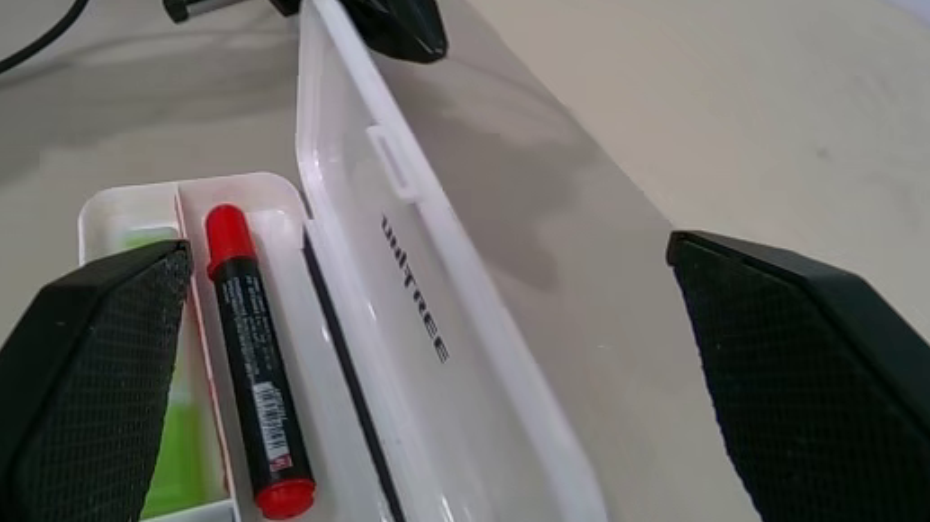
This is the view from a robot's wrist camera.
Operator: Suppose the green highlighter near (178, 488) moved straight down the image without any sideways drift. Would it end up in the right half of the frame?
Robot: no
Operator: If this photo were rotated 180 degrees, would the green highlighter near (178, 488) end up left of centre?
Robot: no
